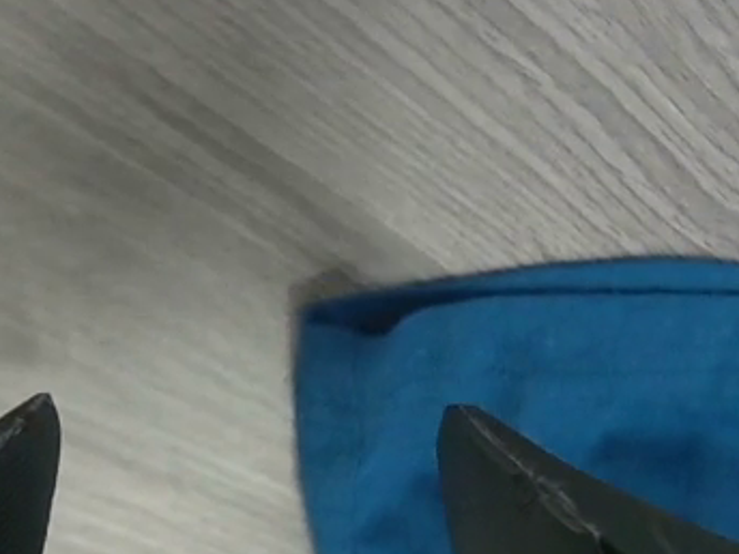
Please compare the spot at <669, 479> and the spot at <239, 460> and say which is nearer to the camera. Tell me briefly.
Pretty sure it's the spot at <239, 460>.
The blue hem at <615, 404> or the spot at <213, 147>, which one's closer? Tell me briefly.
The spot at <213, 147> is closer.
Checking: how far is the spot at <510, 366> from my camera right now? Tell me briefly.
That's 18.8 cm.
